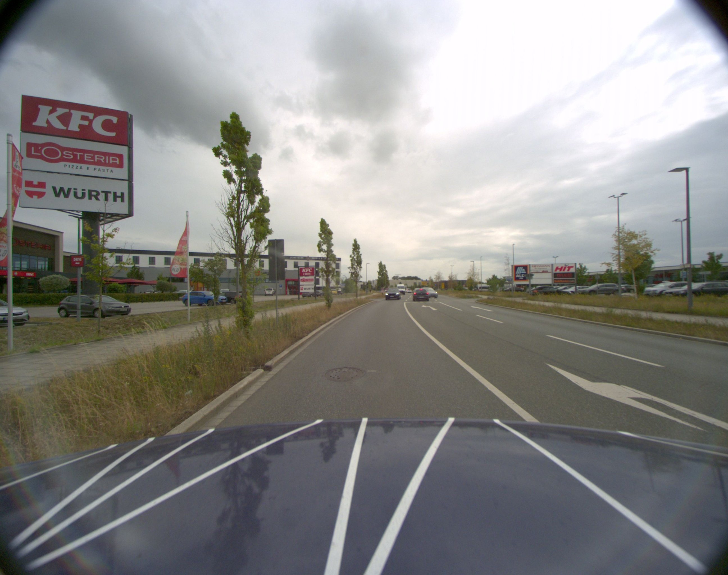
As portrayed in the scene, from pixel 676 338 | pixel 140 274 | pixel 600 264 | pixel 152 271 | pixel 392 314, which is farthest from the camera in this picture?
pixel 152 271

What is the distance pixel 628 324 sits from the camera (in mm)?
9645

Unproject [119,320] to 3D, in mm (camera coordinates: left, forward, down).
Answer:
(15531, 16146, 1881)

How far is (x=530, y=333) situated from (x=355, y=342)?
5.97 m

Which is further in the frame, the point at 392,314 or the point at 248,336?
the point at 392,314

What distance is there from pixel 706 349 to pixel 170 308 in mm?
32361

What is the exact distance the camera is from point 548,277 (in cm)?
3534

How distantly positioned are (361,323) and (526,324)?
7291 millimetres

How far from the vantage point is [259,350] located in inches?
237

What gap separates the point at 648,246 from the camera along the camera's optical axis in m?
16.7

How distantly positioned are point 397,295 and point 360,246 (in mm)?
9463

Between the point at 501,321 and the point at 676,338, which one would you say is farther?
the point at 501,321

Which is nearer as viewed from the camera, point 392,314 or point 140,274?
point 392,314

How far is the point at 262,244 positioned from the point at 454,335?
6567 mm

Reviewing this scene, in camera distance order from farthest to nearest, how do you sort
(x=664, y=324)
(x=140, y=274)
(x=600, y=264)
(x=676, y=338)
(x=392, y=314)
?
(x=140, y=274)
(x=600, y=264)
(x=392, y=314)
(x=664, y=324)
(x=676, y=338)

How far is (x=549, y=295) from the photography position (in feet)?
85.4

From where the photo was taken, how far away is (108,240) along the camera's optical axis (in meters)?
11.3

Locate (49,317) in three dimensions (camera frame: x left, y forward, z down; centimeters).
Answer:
(2076, 1681, 181)

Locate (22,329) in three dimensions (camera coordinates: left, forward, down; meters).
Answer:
(16.04, 11.95, 1.81)

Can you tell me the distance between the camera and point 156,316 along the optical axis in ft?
59.8

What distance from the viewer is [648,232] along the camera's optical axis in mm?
16985

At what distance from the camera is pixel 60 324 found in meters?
13.4

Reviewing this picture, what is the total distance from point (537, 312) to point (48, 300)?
43.1 m
